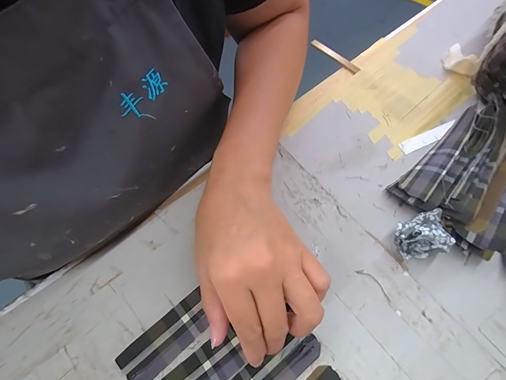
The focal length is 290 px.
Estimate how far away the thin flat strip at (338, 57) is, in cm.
38.2
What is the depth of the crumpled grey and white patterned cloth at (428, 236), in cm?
25.0
